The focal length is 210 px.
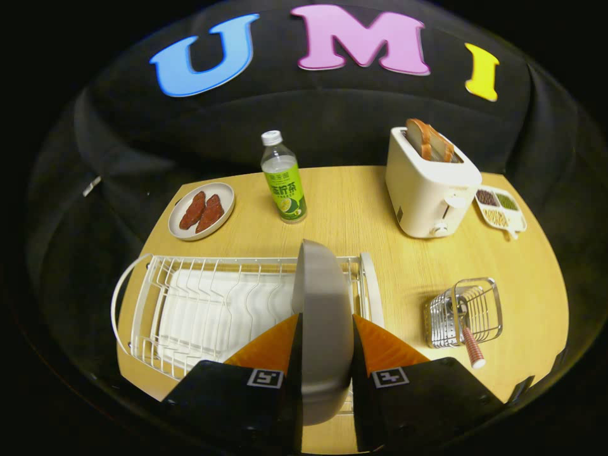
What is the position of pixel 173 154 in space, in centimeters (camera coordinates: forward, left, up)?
(52.4, 42.0, 26.7)

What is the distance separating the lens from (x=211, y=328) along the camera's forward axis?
0.914ft

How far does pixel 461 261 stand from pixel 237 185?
566mm

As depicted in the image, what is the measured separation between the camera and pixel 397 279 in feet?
0.984

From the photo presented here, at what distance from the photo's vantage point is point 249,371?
63 mm

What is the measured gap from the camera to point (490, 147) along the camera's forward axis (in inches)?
18.33

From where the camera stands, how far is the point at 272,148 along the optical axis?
28.7 cm

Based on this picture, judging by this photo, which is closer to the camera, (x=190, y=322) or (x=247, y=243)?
(x=190, y=322)

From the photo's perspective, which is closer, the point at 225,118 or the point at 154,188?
the point at 225,118

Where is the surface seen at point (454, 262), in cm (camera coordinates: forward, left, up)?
(29.7, -26.8, -6.9)

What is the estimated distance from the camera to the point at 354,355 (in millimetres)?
83

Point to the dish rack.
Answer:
(202,304)

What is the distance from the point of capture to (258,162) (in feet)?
1.892

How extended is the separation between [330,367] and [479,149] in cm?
82.9

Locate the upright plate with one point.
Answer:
(322, 316)

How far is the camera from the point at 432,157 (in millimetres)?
275

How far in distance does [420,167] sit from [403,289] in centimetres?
21.6

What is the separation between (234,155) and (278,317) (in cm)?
50.6

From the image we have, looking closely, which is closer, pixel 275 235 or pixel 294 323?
pixel 294 323
